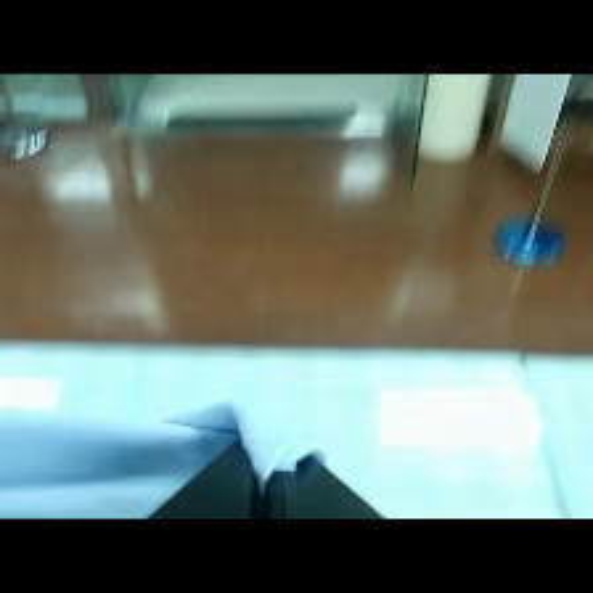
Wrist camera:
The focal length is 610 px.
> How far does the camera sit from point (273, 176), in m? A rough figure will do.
1.25 m.
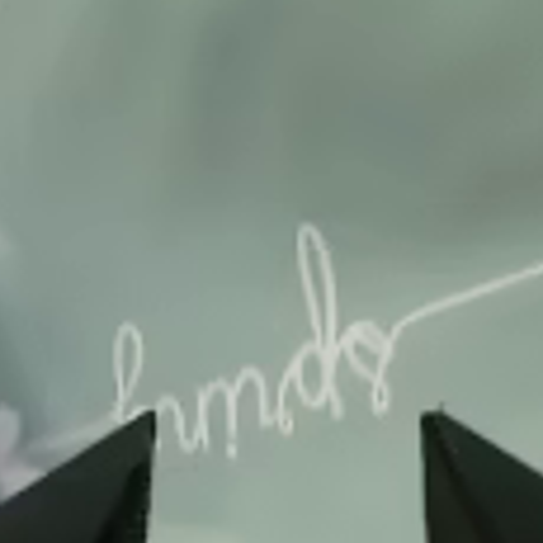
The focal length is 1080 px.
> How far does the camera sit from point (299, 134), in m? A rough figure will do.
0.23 m.
